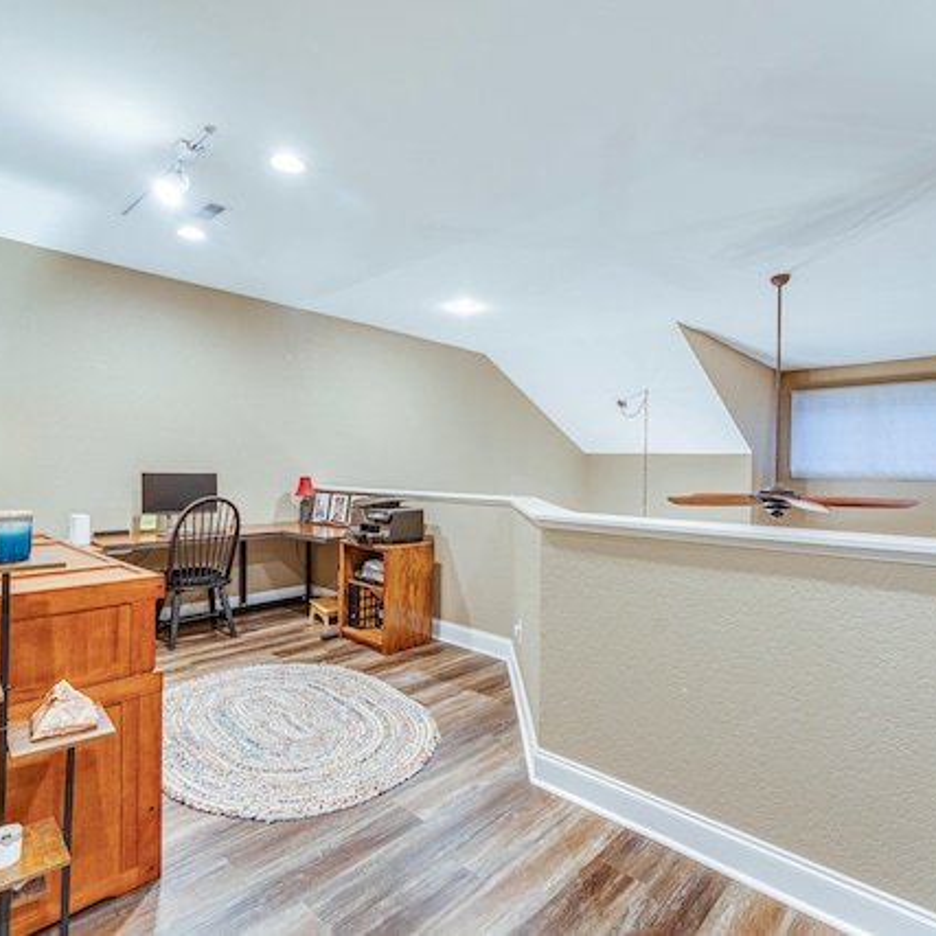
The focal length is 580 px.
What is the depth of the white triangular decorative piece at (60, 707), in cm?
133.1
